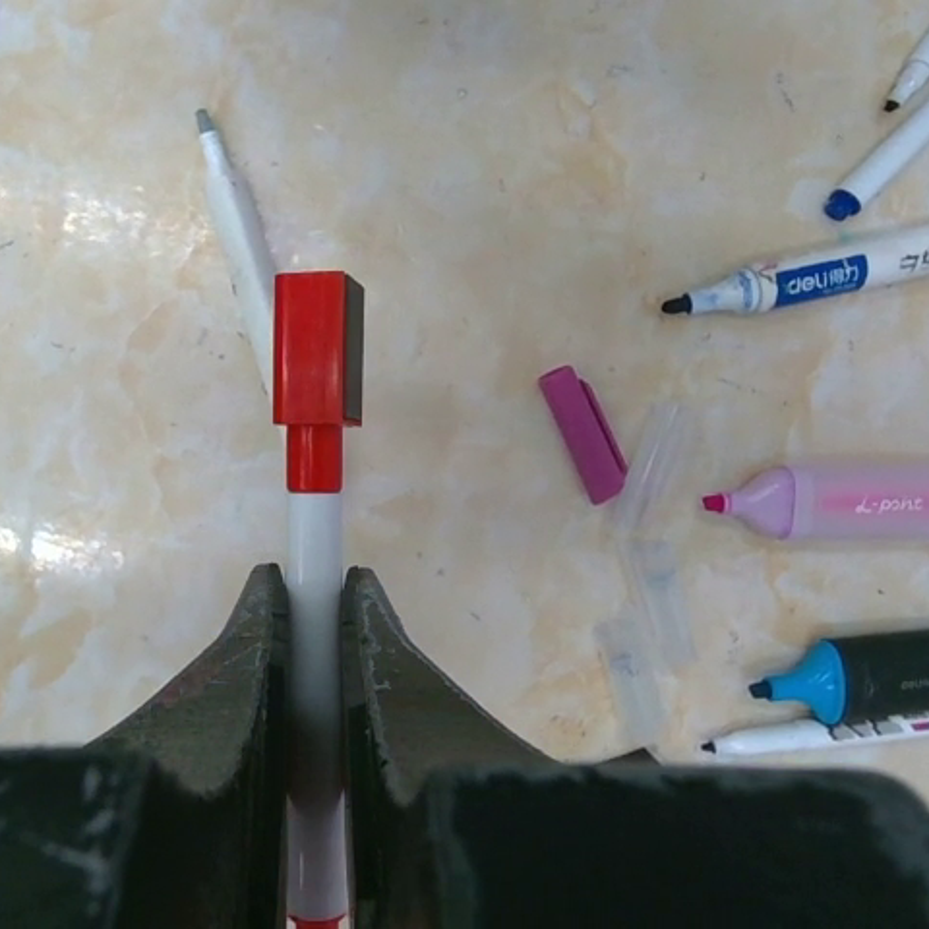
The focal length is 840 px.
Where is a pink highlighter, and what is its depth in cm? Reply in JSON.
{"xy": [924, 498], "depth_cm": 25.4}
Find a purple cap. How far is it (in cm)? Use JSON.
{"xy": [577, 411], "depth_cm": 24.8}
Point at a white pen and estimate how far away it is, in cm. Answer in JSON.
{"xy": [908, 140], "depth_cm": 24.5}
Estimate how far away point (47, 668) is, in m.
0.259
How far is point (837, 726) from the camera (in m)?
0.268
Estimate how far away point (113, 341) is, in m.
0.246
